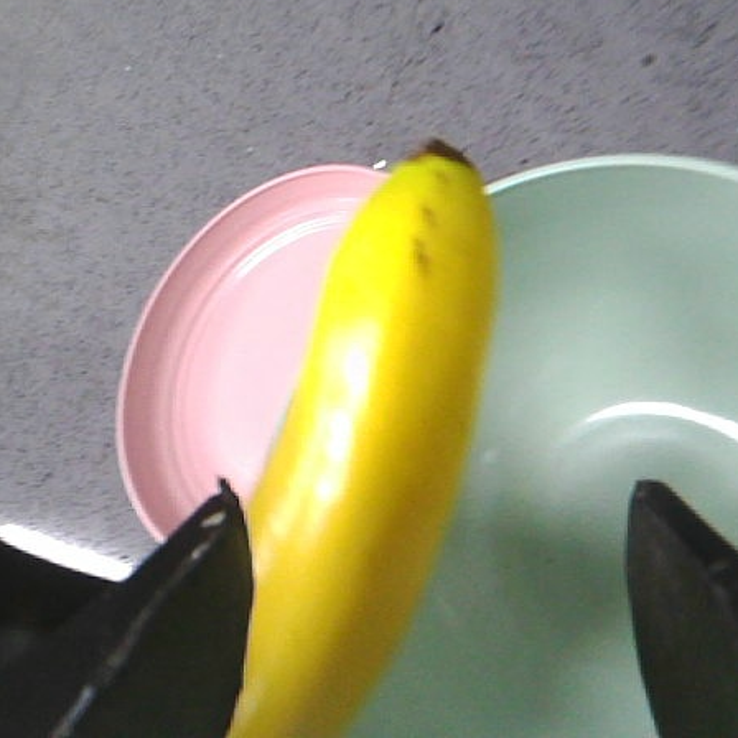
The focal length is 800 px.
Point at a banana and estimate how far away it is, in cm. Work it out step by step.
Position in the image: (387, 411)
Edge pixels: (282, 428), (457, 486)
Apparent size = sqrt((457 - 282)**2 + (486 - 428)**2) = 184 px
Actual size ~ 3.6 cm
Distance from the camera = focal length * actual size / apparent size = 800 * 3.6 / 184 = 15.7 cm
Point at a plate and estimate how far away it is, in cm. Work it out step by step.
Position in the image: (223, 361)
Edge pixels: (145, 527), (293, 171)
Apparent size = sqrt((293 - 145)**2 + (527 - 171)**2) = 386 px
Actual size ~ 18.8 cm
Distance from the camera = focal length * actual size / apparent size = 800 * 18.8 / 386 = 39.0 cm
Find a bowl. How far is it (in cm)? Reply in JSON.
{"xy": [682, 443], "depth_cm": 27.6}
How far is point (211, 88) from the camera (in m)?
0.535
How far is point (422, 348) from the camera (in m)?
0.150
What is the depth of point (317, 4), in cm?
51.3
